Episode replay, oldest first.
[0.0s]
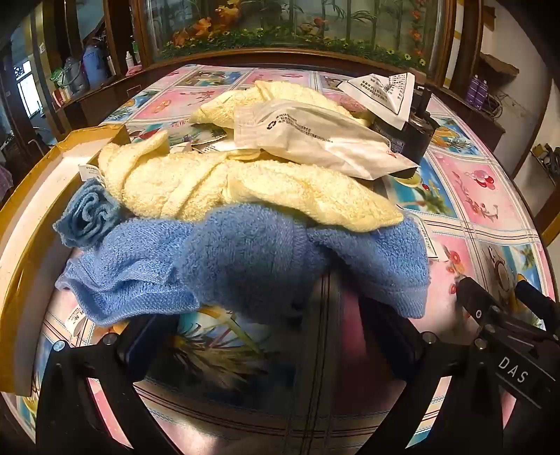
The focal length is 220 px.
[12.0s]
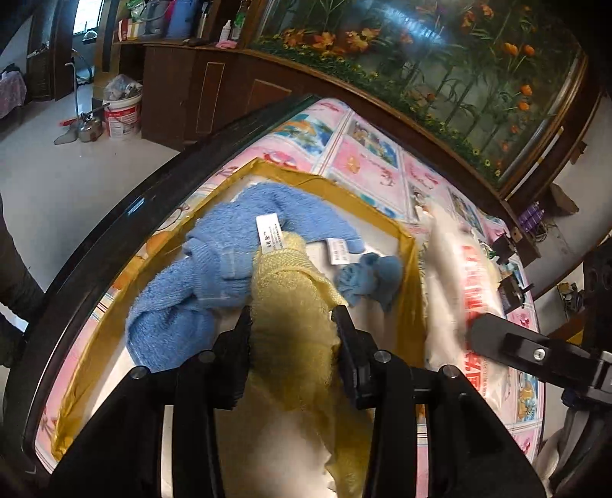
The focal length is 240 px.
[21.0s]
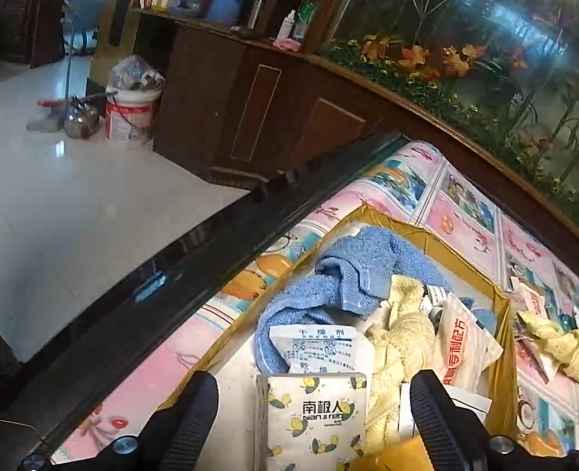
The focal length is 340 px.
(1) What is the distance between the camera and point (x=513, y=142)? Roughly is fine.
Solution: Approx. 117 centimeters
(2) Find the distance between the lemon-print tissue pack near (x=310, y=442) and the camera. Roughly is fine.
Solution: Approx. 14 centimeters
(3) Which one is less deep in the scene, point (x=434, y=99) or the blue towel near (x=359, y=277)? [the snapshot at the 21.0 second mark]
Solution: The blue towel near (x=359, y=277)
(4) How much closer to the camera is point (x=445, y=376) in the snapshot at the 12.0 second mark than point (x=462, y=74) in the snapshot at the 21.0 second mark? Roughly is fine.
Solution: 108 centimeters
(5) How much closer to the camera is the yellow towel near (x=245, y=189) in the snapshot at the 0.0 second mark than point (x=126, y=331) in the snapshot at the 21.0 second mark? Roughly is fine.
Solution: 10 centimeters
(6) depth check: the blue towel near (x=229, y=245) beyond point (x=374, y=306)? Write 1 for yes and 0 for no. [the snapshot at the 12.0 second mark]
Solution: 0
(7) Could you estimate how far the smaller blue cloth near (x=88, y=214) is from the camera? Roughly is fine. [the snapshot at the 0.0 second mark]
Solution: Approx. 9 centimeters
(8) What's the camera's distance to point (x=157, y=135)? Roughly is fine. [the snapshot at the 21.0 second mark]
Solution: Approx. 170 centimeters
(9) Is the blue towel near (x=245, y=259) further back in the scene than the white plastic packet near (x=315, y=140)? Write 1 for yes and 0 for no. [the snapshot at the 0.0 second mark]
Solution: 0
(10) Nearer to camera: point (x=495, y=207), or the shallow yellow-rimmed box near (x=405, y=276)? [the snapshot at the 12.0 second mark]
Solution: The shallow yellow-rimmed box near (x=405, y=276)
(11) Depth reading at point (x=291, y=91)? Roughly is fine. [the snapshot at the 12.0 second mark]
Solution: Approx. 107 centimeters
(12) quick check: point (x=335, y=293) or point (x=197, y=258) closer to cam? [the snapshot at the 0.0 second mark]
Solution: Point (x=197, y=258)
